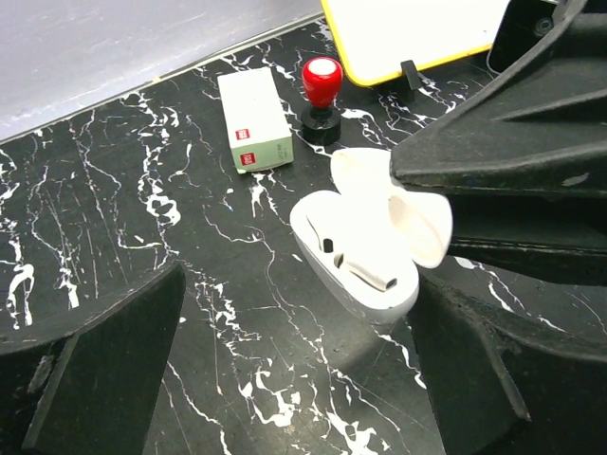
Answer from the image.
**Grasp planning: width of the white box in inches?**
2 in.

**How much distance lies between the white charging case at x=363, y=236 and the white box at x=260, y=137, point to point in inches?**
10 in.

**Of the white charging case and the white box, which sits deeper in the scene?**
The white box.

